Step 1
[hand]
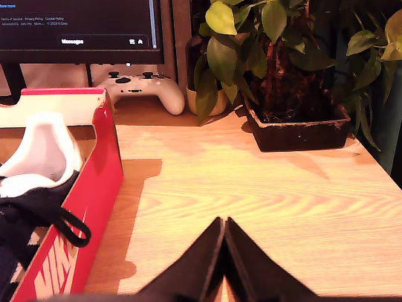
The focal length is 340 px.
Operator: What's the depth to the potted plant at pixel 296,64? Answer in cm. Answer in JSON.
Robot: {"value_cm": 41.0}
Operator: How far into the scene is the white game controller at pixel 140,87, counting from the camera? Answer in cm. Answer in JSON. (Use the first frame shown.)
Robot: {"value_cm": 55.7}
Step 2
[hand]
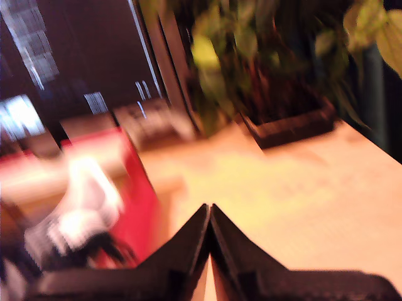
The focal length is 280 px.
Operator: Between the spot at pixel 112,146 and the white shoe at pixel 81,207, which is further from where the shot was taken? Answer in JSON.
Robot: {"value": "spot at pixel 112,146"}
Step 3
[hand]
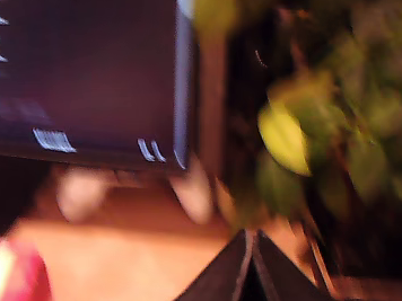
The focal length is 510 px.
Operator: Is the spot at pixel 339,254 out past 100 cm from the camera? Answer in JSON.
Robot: {"value": false}
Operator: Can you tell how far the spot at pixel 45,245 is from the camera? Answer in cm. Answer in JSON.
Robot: {"value_cm": 51.6}
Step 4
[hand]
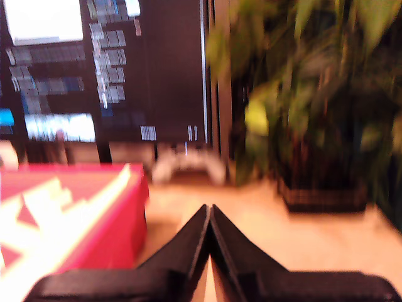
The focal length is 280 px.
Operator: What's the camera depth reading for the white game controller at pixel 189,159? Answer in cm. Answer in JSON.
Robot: {"value_cm": 60.6}
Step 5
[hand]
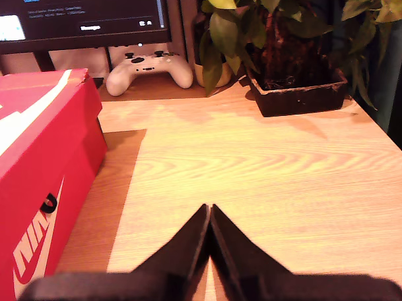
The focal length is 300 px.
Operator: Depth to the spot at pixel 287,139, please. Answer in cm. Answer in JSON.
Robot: {"value_cm": 38.8}
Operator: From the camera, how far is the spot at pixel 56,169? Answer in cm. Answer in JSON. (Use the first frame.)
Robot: {"value_cm": 31.7}
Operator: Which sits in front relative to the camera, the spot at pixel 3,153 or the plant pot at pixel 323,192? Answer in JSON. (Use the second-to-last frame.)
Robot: {"value": "plant pot at pixel 323,192"}
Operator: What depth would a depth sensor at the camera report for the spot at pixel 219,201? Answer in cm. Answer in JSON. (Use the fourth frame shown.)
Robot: {"value_cm": 51.6}
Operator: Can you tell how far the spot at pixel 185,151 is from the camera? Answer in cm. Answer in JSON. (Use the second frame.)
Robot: {"value_cm": 52.2}
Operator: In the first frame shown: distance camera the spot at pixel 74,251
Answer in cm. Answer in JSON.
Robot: {"value_cm": 25.6}
